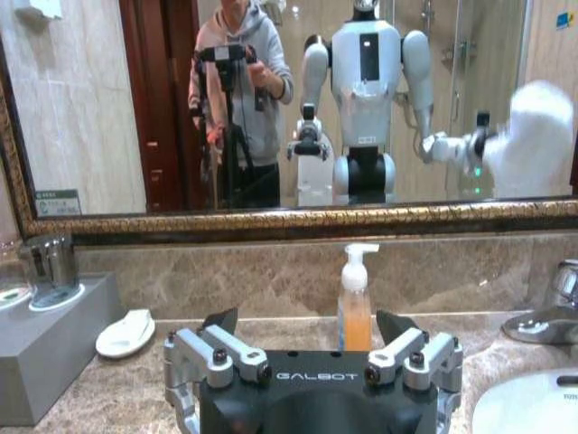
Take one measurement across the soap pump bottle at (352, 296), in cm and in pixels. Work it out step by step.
Actual size ~ 4.1 cm
Edge pixels: (339, 295), (369, 298)
Size in pixels = sqrt((369 - 339)**2 + (298 - 295)**2) = 30 px
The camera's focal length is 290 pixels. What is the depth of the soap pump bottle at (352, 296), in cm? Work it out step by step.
Depth = focal length * actual size / size in pixels = 290 * 4.1 / 30 = 39.6 cm
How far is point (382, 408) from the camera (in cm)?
9.8
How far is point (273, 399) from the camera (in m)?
0.104
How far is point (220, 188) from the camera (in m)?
1.296
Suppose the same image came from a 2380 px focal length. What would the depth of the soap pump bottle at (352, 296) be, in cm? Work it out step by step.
Depth = focal length * actual size / size in pixels = 2380 * 4.1 / 30 = 325.3 cm
